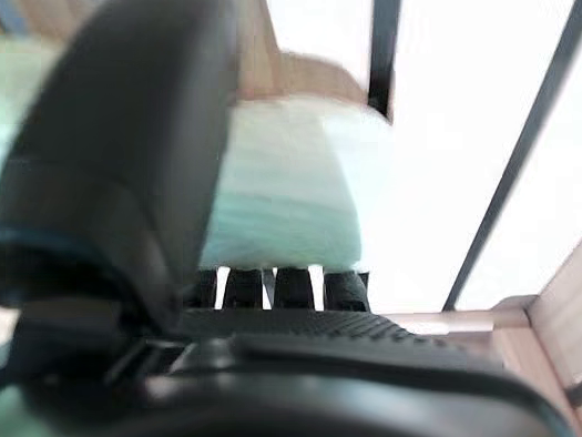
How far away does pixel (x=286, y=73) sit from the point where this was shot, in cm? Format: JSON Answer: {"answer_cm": 14.3}
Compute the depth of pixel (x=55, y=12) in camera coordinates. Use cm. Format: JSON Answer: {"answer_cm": 11.6}
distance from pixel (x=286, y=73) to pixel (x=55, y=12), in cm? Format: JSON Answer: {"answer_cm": 9.1}
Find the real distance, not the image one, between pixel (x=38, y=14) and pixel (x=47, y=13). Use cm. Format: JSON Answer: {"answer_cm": 0.3}
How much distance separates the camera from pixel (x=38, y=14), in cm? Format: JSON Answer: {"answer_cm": 11.5}
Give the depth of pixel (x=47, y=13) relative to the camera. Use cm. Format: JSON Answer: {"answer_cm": 11.5}
